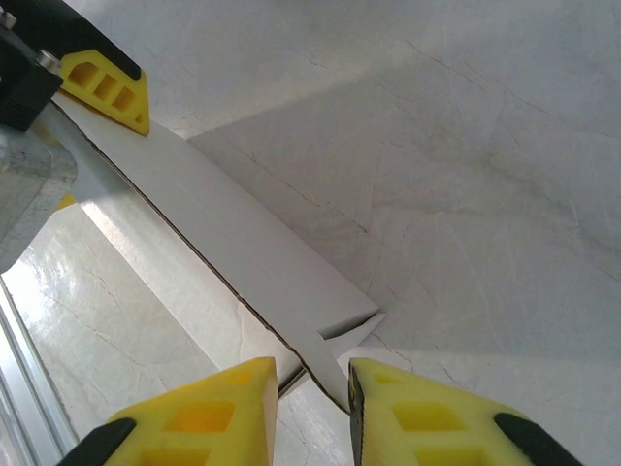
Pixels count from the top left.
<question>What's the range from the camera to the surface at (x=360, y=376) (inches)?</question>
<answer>Depth: 3.1 in.</answer>
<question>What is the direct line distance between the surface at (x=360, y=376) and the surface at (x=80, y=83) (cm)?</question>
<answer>Around 15.5 cm, point to point.</answer>
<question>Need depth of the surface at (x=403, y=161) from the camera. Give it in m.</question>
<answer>0.239 m.</answer>
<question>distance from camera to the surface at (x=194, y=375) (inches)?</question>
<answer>Close to 10.7 in.</answer>
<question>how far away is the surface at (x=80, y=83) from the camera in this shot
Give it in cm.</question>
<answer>Close to 15.2 cm.</answer>
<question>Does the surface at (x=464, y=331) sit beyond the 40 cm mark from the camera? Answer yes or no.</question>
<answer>No</answer>
